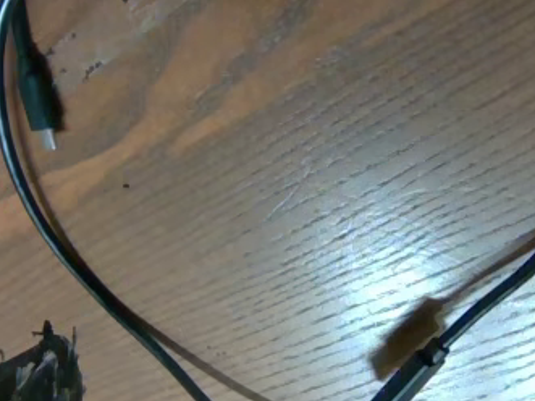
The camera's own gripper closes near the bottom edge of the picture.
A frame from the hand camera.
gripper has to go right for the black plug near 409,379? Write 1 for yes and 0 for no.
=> 1
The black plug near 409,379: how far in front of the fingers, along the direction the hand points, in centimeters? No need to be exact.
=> 7 cm
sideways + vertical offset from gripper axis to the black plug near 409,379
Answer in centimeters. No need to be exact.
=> right by 3 cm, down by 6 cm
